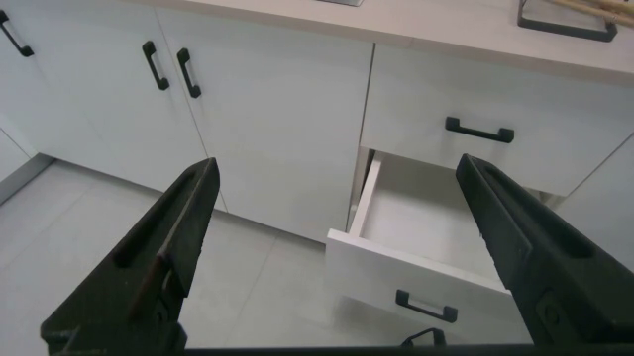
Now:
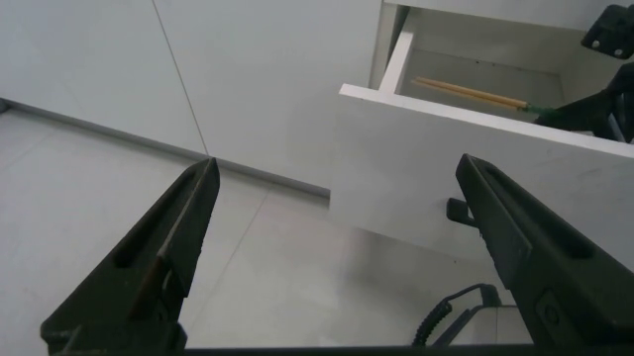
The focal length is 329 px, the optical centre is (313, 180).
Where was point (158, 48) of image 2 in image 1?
[195, 147]
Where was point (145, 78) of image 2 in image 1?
[181, 162]
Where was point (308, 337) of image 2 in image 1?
out of view
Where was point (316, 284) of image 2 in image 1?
[314, 319]
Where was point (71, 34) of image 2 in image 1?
[126, 130]
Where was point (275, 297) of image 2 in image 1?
[282, 329]
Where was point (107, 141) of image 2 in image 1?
[140, 192]
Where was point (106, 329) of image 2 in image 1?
on the gripper
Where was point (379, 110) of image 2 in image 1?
[352, 250]
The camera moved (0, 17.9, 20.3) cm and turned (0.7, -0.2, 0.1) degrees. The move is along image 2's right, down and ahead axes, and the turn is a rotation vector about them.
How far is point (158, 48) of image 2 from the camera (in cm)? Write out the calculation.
Match in image 1: (195, 147)
Lens distortion: small
With the camera's turn undone = (195, 147) rotated by (-0.7, 0.2, -0.1) degrees = (196, 151)
Disparity in y = 151 - 48 = 103 px
Pixels from centre = 151 - 180 = -29 px
Depth = (focal length · move down - pixels from centre · move ahead) / disparity = (329 · 17.9 - (-29) · 20.3) / 103 = (5889.1 - (-588.7)) / 103 = 6477.8 / 103 = 62.9 cm
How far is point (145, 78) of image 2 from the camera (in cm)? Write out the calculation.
Match in image 1: (181, 162)
Lens distortion: small
With the camera's turn undone = (181, 162) rotated by (-0.7, 0.2, -0.1) degrees = (182, 166)
Disparity in y = 166 - 78 = 88 px
Pixels from centre = 166 - 180 = -14 px
Depth = (focal length · move down - pixels from centre · move ahead) / disparity = (329 · 17.9 - (-14) · 20.3) / 88 = (5889.1 - (-284.2)) / 88 = 6173.3 / 88 = 70.2 cm
